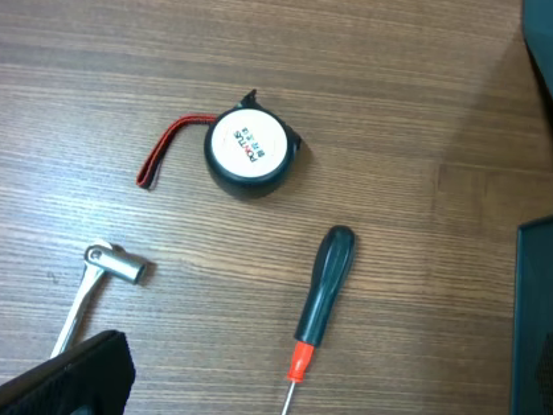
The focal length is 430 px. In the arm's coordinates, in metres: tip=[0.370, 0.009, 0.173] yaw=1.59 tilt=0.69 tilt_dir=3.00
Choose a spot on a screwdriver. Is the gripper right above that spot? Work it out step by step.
Screwdriver: at (335, 253)
Where the gripper would land: (299, 317)
Gap right in the picture ≈ 0.021 m
Gap up in the picture ≈ 0.040 m
Picture right, in the arm's axes = (cos(yaw), sin(yaw)) = (cos(1.59), sin(1.59)) = (-0.019, 1.000)
Picture up, in the arm's axes = (-sin(yaw), cos(yaw)) = (-1.000, -0.019)
Move = gap right × picture right + gap up × picture up = 0.021 × (-0.019, 1.000) + 0.040 × (-1.000, -0.019) = (-0.040, 0.020) m
New position = tip + move = (0.370, 0.009) + (-0.040, 0.020) = (0.330, 0.029) m
Length of the move = √((-0.040)² + 0.020²) = 0.045 m
Lined up (within 0.02 m)? 0.045 ≥ 0.02, so no
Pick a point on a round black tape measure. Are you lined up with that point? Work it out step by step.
Round black tape measure: at (253, 144)
Where the gripper would land: (299, 317)
Gap right in the picture ≈ -0.031 m
Gap up in the picture ≈ 0.102 m
Picture right, in the arm's axes = (cos(yaw), sin(yaw)) = (cos(1.59), sin(1.59)) = (-0.019, 1.000)
Picture up, in the arm's axes = (-sin(yaw), cos(yaw)) = (-1.000, -0.019)
Move = gap right × picture right + gap up × picture up = -0.031 × (-0.019, 1.000) + 0.102 × (-1.000, -0.019) = (-0.101, -0.033) m
New position = tip + move = (0.370, 0.009) + (-0.101, -0.033) = (0.269, -0.024) m
Length of the move = √((-0.101)² + (-0.033)²) = 0.106 m
Lined up (within 0.02 m)? 0.106 ≥ 0.02, so no
